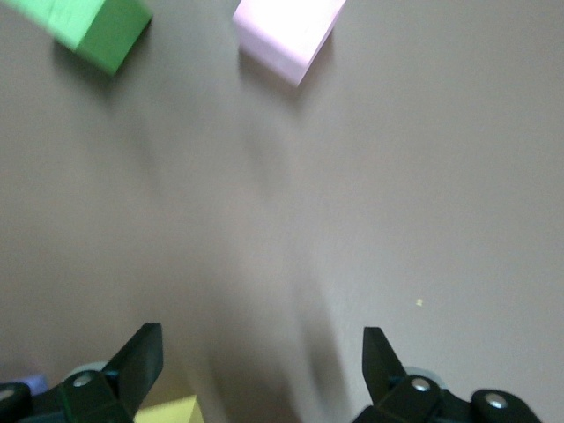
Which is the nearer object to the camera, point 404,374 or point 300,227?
point 404,374

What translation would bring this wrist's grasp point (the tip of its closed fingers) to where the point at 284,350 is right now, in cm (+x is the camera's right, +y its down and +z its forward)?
(1.0, 7.0, 16.8)

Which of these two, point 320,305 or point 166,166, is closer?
point 166,166

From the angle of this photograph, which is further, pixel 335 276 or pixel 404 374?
pixel 335 276

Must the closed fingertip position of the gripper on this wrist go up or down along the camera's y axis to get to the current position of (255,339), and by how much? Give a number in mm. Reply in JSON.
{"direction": "down", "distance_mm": 58}

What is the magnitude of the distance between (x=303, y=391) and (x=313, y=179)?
0.21 meters

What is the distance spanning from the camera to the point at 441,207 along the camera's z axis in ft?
1.06

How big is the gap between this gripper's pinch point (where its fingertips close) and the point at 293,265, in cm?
16.0

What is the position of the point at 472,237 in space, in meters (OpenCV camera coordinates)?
(0.182, 0.022, 0.329)

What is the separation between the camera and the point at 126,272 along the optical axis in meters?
0.32

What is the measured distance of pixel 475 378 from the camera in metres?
0.35

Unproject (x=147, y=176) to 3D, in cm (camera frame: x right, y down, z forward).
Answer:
(-12.3, -3.5, 30.6)

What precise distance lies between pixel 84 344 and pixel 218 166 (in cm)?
21.2

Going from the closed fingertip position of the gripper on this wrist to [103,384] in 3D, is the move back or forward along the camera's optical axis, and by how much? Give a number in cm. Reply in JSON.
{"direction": "back", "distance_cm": 6.2}

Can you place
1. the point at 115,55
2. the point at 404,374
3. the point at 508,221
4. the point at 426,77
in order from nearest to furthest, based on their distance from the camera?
the point at 404,374
the point at 115,55
the point at 426,77
the point at 508,221

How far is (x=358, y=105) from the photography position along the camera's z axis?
30.9 centimetres

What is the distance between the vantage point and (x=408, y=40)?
30.5 centimetres

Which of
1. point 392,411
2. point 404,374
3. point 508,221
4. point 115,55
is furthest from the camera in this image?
point 508,221

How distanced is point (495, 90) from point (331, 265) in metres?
0.22

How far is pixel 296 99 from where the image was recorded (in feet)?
1.00

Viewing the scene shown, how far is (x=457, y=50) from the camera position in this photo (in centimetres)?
30.8

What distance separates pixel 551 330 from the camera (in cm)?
34.6

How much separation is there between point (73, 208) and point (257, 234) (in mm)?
168

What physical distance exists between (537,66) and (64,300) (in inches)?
19.26

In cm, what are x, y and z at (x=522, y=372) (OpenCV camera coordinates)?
(24.5, 16.2, 34.9)

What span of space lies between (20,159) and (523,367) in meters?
0.52

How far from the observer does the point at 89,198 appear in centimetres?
30.6
